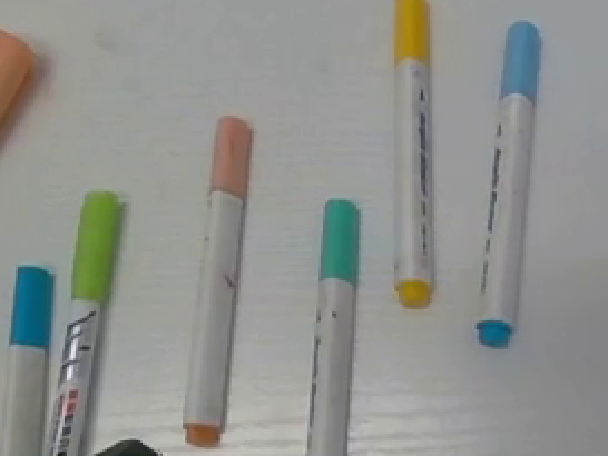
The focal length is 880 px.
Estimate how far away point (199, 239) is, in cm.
32.8
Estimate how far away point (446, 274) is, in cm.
31.8
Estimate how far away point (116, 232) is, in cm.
33.0
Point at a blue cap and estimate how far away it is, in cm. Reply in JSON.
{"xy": [522, 38], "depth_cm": 32.7}
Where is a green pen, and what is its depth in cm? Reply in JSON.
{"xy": [92, 268], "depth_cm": 31.9}
